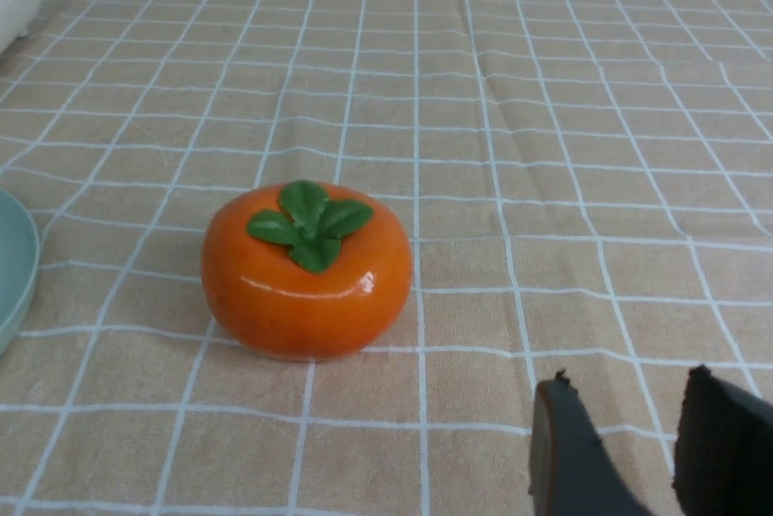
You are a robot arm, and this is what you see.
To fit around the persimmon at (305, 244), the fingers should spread 8.6 centimeters.
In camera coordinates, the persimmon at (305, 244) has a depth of 26.1 centimeters.
